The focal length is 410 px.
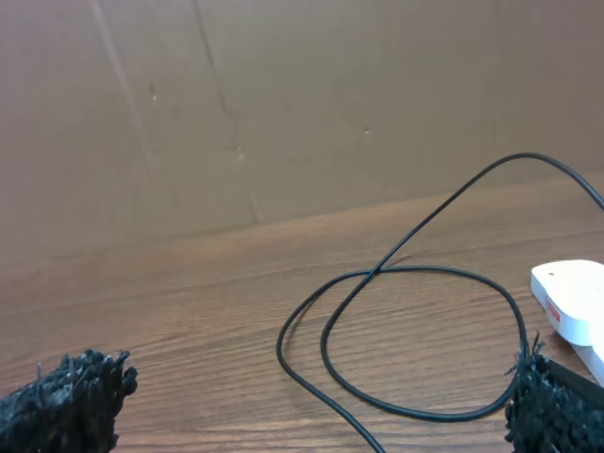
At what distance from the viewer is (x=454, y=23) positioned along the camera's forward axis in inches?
20.38

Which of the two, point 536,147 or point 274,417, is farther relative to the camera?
point 536,147

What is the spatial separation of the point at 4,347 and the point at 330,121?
50.8 centimetres

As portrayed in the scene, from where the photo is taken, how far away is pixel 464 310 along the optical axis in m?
0.375

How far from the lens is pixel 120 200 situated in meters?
0.682

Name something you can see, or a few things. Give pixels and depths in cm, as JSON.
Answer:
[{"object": "socket", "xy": [597, 300], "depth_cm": 27.2}]

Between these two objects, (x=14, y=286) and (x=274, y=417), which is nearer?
(x=274, y=417)

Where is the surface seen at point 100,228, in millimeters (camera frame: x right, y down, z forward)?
(-342, 3, 708)

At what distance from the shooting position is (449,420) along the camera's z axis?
279mm

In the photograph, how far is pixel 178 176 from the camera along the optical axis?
2.139ft

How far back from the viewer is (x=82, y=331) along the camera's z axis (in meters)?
0.502

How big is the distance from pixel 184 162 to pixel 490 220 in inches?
17.76

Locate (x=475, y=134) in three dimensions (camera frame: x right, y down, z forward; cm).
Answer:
(24.9, -13.3, 57.4)

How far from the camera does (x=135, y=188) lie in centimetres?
66.9

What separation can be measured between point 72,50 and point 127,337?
1.358 ft

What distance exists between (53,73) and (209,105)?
0.231m

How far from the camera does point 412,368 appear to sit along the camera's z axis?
329 millimetres

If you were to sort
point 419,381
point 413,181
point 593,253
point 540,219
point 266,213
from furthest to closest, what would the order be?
1. point 266,213
2. point 413,181
3. point 540,219
4. point 593,253
5. point 419,381
